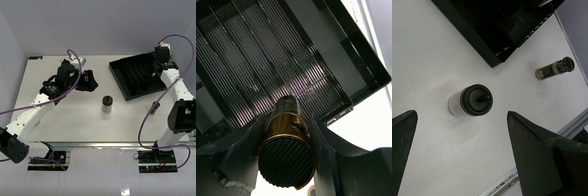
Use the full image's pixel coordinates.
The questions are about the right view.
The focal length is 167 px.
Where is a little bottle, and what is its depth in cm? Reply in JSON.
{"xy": [554, 68], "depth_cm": 45.9}
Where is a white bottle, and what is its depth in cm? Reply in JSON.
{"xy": [470, 100], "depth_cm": 31.3}
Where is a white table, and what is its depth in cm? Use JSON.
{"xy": [411, 77], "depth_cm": 38.6}
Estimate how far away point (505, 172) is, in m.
0.441
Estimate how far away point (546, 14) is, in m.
0.533
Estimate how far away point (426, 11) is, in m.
0.421
